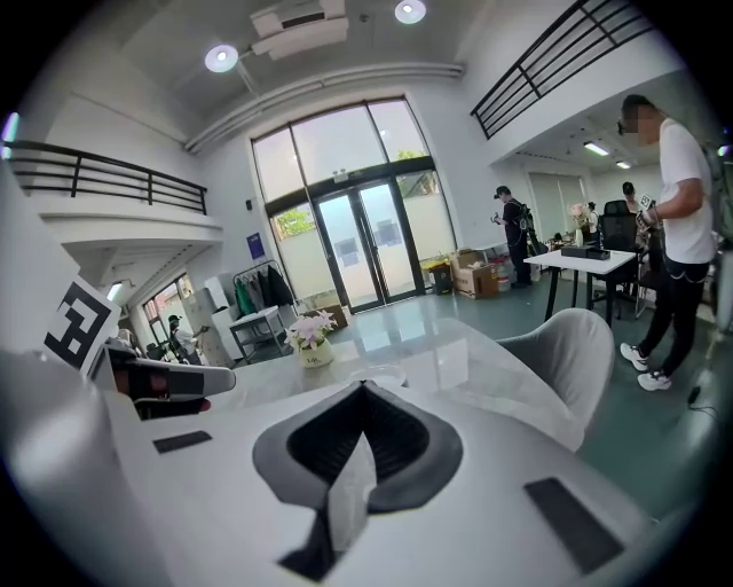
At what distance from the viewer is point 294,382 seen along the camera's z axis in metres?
0.542

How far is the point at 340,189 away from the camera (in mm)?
2960

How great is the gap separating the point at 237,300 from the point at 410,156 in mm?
4401

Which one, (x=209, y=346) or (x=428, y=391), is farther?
(x=209, y=346)

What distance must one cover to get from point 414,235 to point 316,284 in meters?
2.157

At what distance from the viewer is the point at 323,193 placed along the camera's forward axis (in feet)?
9.713

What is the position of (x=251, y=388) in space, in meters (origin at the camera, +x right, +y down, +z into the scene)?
(-0.447, 0.352, 0.557)

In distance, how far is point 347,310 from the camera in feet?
10.622

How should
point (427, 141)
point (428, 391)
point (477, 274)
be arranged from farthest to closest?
point (427, 141), point (477, 274), point (428, 391)

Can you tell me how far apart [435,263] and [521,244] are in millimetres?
1548

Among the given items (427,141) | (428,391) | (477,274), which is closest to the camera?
(428,391)

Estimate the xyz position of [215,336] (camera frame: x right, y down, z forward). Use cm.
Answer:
(-299.5, 77.0, 276.6)

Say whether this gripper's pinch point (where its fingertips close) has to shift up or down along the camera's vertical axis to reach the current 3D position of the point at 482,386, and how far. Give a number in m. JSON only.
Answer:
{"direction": "down", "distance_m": 0.144}

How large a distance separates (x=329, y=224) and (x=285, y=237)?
3.025ft

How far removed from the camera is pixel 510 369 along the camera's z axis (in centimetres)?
32.2

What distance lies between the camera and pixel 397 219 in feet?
10.281

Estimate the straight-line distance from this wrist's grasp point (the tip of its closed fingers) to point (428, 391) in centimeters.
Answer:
34.3

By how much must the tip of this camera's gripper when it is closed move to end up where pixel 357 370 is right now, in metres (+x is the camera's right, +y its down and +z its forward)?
(-0.019, 0.180, 0.421)

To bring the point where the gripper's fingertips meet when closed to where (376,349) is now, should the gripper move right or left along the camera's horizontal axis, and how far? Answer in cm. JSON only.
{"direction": "right", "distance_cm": 4.4}

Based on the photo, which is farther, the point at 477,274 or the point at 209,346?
the point at 209,346

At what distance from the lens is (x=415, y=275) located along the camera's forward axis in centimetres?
329.2

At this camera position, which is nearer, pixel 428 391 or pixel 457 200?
pixel 428 391

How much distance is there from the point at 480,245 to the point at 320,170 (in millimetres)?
3431

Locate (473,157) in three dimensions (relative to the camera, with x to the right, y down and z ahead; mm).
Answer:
(2188, -2856, 2606)

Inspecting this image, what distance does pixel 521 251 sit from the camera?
2.056m

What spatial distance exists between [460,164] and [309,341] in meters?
4.047

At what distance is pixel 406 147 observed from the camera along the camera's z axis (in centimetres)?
285.8
